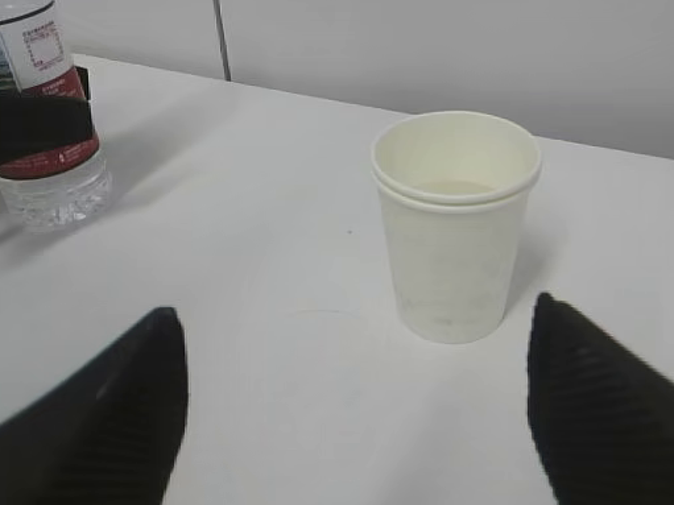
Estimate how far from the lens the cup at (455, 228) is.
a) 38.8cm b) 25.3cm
b)
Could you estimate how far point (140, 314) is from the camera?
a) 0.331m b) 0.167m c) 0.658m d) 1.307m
a)
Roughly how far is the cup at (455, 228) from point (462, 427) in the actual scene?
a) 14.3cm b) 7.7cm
b)
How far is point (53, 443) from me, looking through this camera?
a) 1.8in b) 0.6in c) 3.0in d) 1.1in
c)
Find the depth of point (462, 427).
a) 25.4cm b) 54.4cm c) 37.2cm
a)
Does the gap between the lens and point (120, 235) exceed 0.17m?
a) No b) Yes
b)
